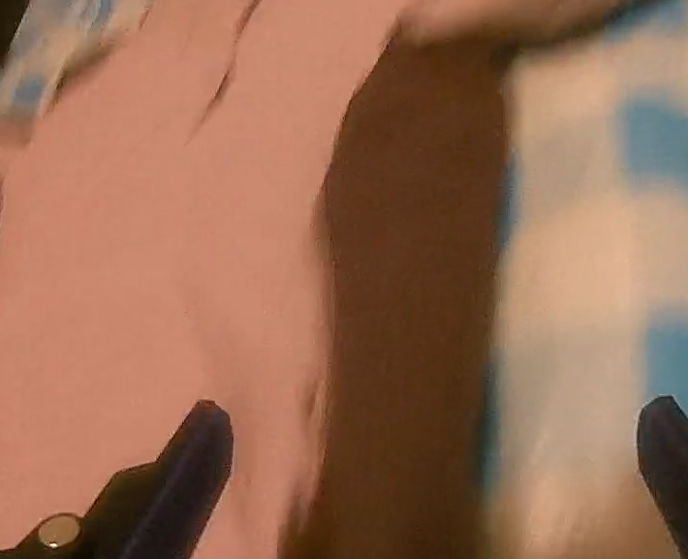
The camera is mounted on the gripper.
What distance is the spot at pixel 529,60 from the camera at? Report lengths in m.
0.337 meters

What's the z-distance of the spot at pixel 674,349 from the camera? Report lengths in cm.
21.0 centimeters

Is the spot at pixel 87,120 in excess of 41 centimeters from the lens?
yes

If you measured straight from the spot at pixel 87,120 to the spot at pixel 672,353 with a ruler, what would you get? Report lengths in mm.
551 millimeters

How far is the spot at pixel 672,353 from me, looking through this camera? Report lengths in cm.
21.0 centimeters

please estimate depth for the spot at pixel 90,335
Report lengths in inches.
15.5 inches

